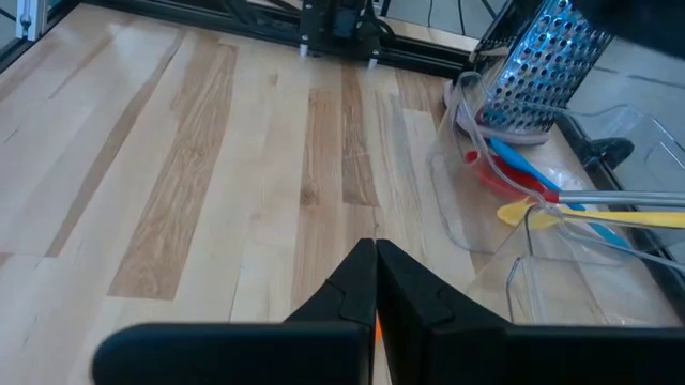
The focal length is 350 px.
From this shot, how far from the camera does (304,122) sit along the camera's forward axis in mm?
420

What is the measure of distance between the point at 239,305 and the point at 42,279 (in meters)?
0.139

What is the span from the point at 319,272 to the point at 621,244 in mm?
366

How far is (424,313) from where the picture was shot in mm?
61

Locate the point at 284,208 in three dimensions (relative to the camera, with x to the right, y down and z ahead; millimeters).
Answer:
(-56, 13, 334)

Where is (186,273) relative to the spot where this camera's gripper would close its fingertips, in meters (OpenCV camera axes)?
(-0.134, 0.044, 0.164)

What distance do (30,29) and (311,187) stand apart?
0.384 m

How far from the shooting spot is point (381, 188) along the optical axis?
0.380 metres

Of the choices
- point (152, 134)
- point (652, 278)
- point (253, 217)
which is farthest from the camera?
point (652, 278)

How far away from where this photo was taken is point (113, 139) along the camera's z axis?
0.339 meters

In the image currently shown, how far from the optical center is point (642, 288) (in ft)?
1.221

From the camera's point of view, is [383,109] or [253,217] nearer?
[253,217]

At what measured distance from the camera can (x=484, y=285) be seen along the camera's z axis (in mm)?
329

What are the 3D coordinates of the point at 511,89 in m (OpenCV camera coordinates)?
(0.207, -0.129, 0.423)

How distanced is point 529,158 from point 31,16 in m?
0.642

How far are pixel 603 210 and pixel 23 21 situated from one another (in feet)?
2.237

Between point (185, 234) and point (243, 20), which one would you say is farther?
point (243, 20)

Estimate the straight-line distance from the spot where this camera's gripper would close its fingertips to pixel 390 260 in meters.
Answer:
0.023

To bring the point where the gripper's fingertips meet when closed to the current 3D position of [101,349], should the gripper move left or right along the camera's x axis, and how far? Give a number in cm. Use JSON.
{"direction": "left", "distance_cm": 3.5}

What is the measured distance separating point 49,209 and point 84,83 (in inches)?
6.78

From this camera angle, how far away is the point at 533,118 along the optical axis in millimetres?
454

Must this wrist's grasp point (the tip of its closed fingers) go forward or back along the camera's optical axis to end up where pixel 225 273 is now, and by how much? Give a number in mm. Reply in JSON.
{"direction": "forward", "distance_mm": 171}

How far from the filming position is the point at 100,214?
0.287 meters

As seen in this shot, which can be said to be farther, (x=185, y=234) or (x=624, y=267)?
(x=624, y=267)

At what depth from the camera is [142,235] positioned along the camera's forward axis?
0.284 meters

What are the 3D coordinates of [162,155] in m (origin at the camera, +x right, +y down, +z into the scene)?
(-0.178, -0.038, 0.340)

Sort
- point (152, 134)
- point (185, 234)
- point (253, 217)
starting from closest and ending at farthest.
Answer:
point (185, 234), point (253, 217), point (152, 134)
